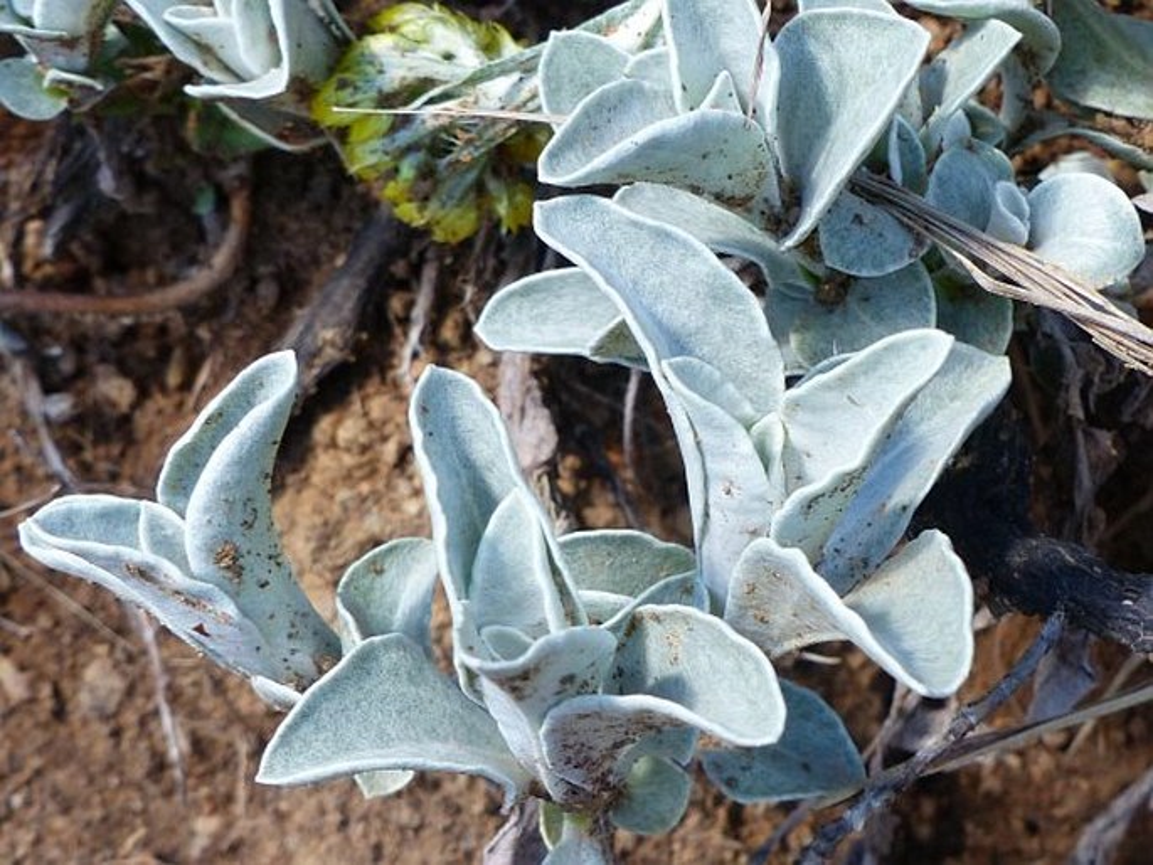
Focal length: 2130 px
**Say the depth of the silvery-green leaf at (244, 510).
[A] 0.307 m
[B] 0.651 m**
[A]

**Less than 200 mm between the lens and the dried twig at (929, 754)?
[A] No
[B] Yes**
[A]

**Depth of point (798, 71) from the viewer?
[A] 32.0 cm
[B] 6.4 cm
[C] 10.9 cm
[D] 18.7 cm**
[A]

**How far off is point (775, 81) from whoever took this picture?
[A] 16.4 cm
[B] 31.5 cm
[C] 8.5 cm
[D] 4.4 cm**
[B]

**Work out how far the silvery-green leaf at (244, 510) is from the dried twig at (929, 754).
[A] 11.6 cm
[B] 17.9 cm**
[A]

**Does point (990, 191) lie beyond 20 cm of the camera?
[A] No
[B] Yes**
[B]

